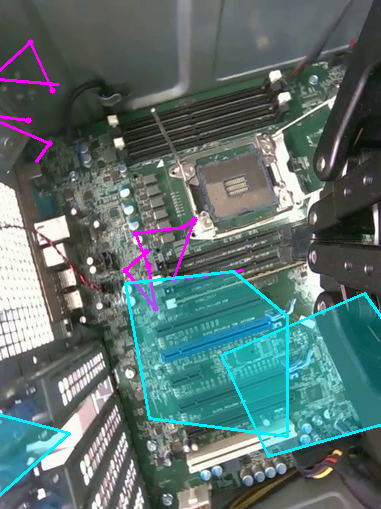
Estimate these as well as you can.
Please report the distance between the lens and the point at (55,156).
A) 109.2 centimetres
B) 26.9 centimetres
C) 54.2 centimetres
B
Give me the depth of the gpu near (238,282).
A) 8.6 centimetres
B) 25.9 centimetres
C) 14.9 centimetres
B
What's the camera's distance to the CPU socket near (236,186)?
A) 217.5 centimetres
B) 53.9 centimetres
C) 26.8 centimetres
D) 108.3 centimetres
C
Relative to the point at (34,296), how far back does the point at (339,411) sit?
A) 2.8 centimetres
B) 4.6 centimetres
B
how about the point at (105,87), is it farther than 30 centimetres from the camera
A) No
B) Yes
A
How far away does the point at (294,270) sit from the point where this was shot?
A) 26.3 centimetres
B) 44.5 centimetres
A
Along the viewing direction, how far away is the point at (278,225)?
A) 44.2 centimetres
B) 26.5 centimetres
B
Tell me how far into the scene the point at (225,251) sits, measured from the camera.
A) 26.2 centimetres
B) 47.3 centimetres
A
